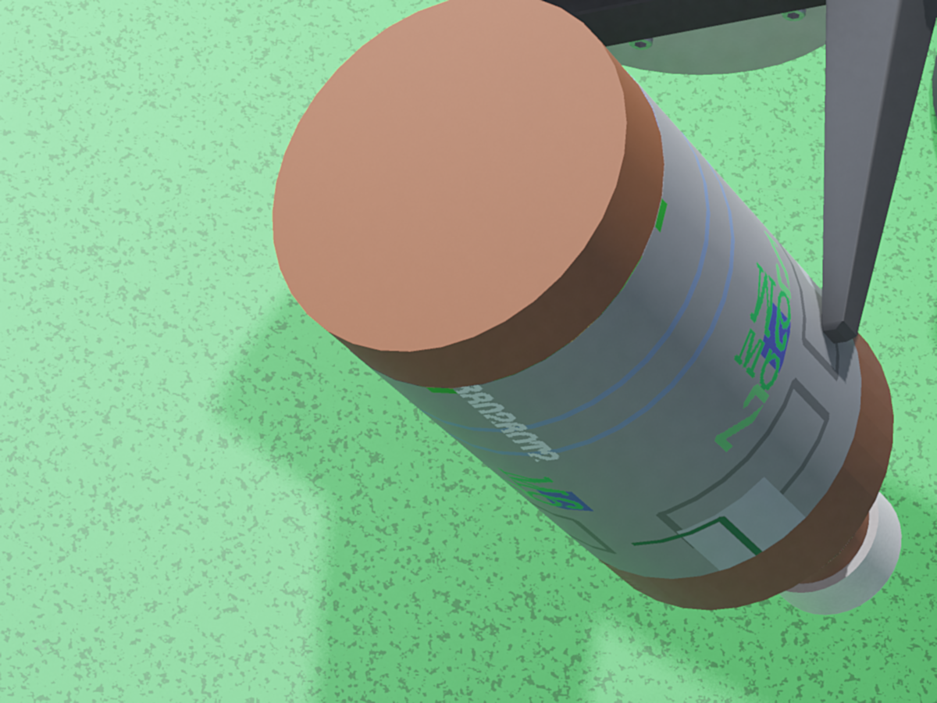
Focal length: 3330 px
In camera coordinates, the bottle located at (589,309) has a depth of 0.55 m.
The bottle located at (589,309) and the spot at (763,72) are 0.43 m apart.
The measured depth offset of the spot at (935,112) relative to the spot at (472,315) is 0.42 m.
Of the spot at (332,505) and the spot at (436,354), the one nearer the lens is the spot at (436,354).
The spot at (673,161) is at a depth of 0.56 m.
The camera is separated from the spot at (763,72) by 0.97 m.
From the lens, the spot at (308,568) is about 0.86 m away.
